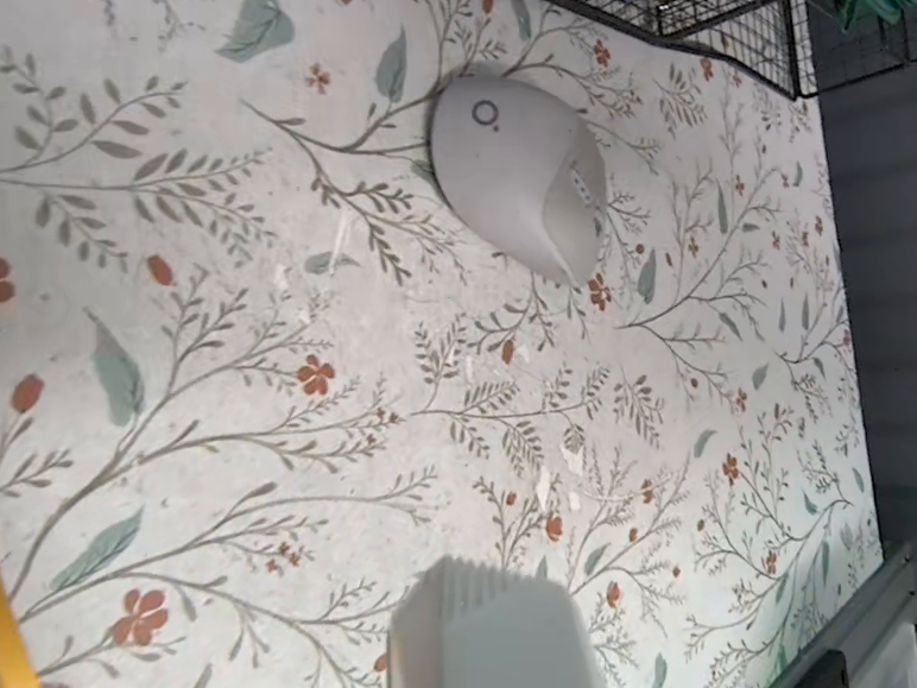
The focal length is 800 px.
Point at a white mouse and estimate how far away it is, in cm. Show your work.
Location: (514, 153)
Edge pixels: (433, 115), (599, 218)
Size in pixels = sqrt((599 - 433)^2 + (218 - 115)^2) = 195 px
Actual size: about 8.4 cm
Depth = focal length * actual size / size in pixels = 800 * 8.4 / 195 = 34.5 cm
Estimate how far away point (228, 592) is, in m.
0.246
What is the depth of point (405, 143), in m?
0.322
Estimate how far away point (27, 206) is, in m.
0.215
